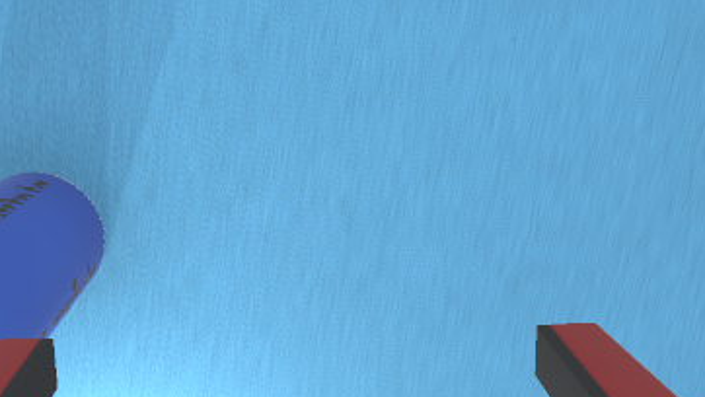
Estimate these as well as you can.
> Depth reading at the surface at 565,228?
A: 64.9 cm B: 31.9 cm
B
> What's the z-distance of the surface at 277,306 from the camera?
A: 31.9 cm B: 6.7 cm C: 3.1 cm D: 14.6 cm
A
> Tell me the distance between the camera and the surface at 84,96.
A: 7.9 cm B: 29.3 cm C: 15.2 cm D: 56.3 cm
B
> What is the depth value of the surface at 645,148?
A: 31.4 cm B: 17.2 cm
A
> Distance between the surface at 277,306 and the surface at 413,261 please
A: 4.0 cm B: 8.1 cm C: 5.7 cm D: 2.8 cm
C
